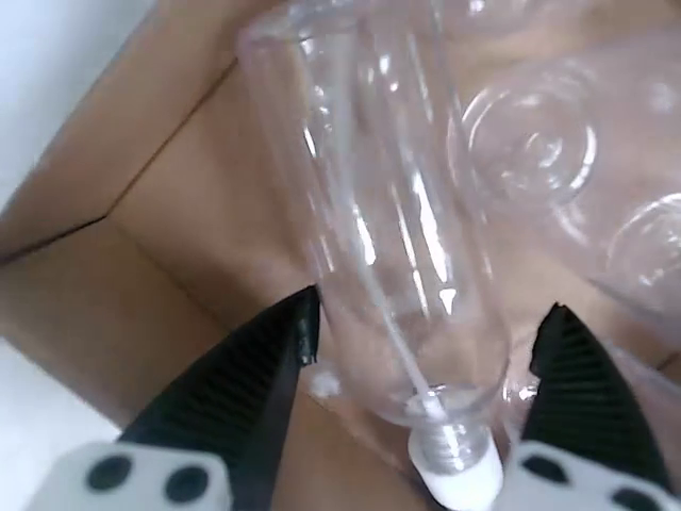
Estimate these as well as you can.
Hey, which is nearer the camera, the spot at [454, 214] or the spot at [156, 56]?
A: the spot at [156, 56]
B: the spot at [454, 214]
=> A
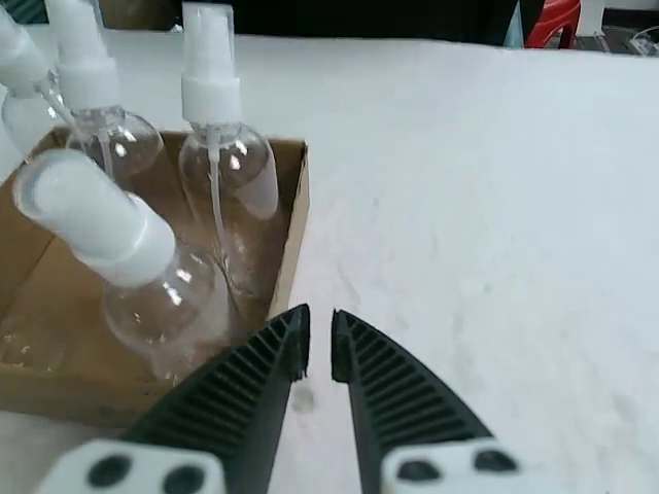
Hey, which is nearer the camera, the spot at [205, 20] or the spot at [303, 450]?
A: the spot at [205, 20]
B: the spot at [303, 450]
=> A
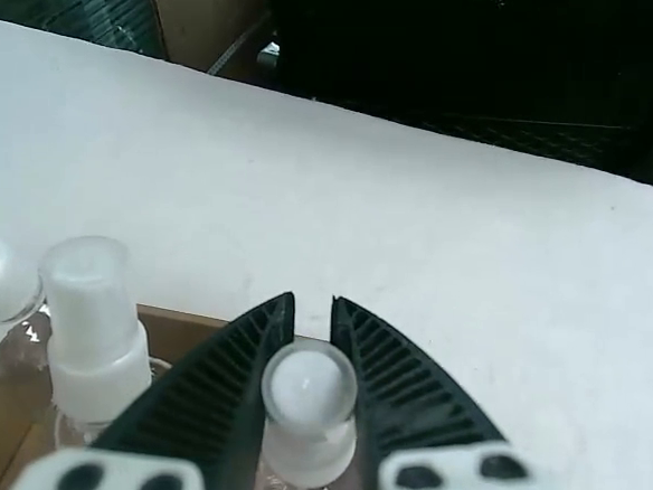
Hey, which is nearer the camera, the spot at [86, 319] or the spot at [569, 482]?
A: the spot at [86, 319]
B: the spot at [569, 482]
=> A
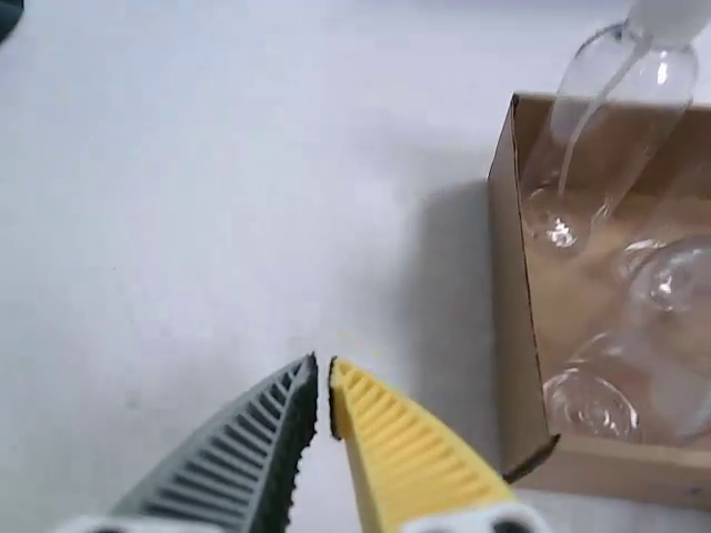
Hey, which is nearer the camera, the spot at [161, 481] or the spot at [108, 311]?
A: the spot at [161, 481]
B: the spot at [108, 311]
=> A
